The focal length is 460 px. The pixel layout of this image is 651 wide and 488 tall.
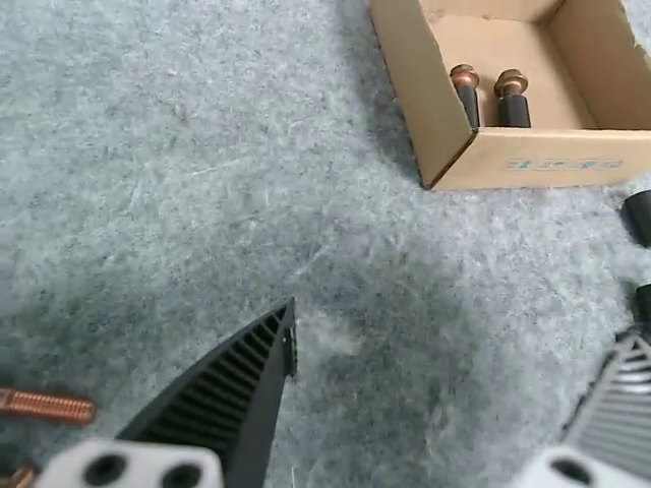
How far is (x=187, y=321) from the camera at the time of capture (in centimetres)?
19.7

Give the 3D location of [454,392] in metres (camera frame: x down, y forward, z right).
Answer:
(0.069, 0.213, 0.059)

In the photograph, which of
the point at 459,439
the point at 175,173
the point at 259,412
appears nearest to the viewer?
the point at 259,412

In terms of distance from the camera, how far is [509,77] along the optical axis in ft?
0.959

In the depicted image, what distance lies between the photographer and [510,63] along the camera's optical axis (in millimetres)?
326

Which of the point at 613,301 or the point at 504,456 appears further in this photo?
the point at 613,301

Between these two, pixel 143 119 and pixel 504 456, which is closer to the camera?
pixel 504 456

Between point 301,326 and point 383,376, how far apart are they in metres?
0.043

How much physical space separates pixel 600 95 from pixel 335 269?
237 mm

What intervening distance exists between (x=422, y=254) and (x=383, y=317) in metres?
0.043

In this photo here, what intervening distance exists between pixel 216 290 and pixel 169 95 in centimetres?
11.2

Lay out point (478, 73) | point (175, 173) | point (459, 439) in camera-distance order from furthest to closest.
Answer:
1. point (478, 73)
2. point (175, 173)
3. point (459, 439)

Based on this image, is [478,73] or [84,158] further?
[478,73]

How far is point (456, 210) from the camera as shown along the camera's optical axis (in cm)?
25.9

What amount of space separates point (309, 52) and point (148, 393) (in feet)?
0.698

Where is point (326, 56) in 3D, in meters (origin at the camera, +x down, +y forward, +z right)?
(-0.116, 0.286, 0.000)

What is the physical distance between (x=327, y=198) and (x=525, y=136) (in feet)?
0.333

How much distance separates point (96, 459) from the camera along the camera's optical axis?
2.86 inches

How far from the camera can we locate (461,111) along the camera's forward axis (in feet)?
0.730

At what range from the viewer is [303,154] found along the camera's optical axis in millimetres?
250

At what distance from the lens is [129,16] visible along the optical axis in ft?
0.855

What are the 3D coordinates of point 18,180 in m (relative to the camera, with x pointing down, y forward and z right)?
(-0.028, 0.204, -0.136)

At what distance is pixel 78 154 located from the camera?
0.712 feet
